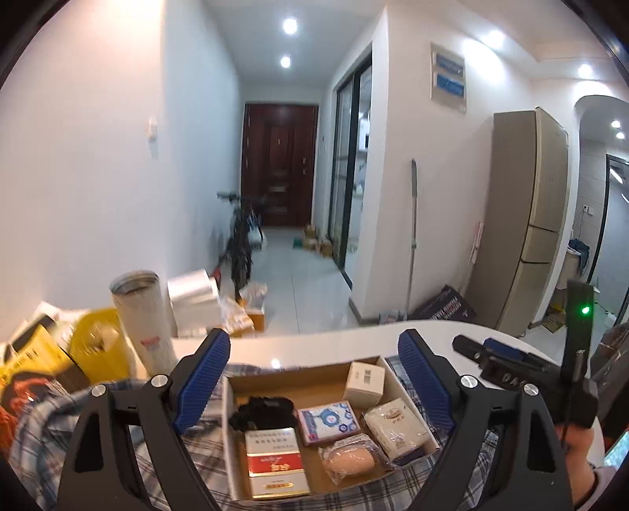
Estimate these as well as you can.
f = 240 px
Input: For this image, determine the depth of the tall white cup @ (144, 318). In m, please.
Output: Close to 0.272 m.
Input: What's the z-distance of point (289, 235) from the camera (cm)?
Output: I'd estimate 382.4 cm.
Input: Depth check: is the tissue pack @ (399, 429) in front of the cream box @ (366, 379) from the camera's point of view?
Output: Yes
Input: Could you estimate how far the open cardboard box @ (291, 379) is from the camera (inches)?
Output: 12.8 in from the camera.
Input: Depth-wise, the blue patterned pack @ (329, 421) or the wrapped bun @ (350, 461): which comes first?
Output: That would be the wrapped bun.
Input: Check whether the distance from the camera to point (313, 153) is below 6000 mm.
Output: Yes
